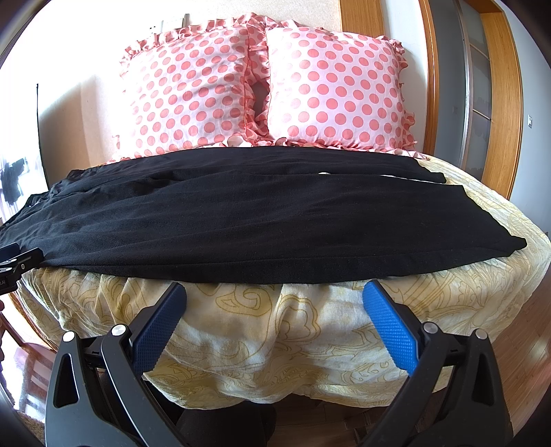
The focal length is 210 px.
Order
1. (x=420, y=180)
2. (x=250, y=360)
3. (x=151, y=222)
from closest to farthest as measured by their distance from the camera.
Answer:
1. (x=250, y=360)
2. (x=151, y=222)
3. (x=420, y=180)

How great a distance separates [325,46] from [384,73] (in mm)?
170

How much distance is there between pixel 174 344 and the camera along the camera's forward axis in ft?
0.312

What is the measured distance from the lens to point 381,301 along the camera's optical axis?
8.8cm

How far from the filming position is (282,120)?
489 mm

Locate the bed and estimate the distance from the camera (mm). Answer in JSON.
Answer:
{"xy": [276, 330], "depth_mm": 97}

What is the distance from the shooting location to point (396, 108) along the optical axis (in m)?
0.437

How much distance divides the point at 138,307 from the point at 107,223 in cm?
12.8

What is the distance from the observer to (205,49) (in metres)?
0.420

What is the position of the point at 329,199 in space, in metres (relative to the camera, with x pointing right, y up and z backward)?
(0.051, 0.023, -0.197)

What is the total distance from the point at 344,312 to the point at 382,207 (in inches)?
4.73

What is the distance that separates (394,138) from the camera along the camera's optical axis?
0.468 meters

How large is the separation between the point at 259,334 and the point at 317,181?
18.8 centimetres

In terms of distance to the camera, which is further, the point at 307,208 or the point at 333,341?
the point at 307,208

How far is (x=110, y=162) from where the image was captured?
0.528 metres

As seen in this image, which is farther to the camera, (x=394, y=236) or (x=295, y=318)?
(x=394, y=236)

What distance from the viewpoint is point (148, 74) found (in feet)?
1.410

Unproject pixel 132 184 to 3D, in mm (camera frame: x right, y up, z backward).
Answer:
(-202, 55, -249)
